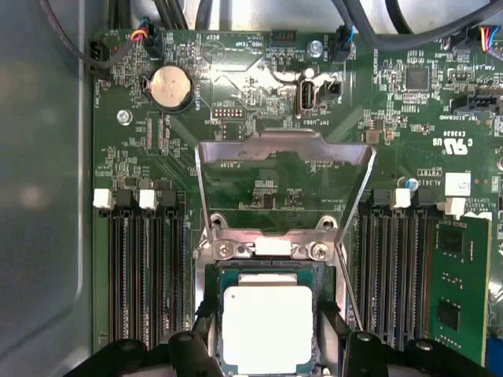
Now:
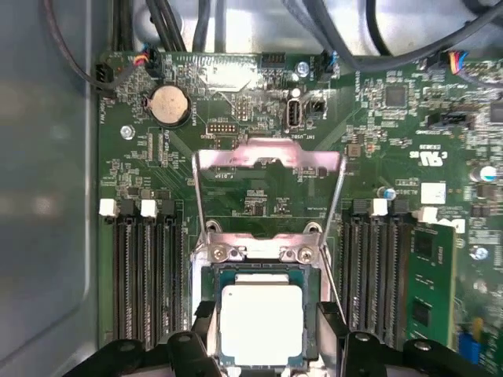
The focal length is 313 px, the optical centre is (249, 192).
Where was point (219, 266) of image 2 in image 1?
[225, 264]
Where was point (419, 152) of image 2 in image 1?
[442, 139]
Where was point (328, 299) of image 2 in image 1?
[343, 300]
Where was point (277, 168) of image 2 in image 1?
[288, 157]
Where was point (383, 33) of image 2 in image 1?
[401, 10]
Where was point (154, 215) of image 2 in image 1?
[153, 207]
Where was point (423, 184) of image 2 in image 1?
[447, 175]
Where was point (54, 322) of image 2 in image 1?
[41, 325]
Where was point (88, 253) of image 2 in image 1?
[81, 249]
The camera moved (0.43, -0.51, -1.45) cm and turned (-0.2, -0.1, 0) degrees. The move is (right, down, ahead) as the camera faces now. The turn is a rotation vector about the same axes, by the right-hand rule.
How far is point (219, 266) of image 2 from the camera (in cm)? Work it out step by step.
Same point in image 1: (225, 264)
Lens distortion: small
With the camera's turn undone = (225, 264) rotated by (0.2, 0.1, 0) degrees = (226, 263)
Parallax in x = 226 - 219 = 7 px, too small to triangulate
Depth by eye ≈ 16.7 cm
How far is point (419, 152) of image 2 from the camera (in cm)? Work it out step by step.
Same point in image 1: (442, 139)
Lens distortion: small
With the camera's turn undone = (442, 139) rotated by (0.2, 0.1, 0) degrees = (443, 138)
Parallax in x = 443 - 419 = 24 px
Pixels from centre = 443 - 249 = 194 px
Depth = (focal length · move right - pixels from centre · move ahead) / parallax = (313 · 0.43 - 194 · (-1.45)) / 24 = (134.59 - (-281.3)) / 24 = 415.89 / 24 = 17.3 cm
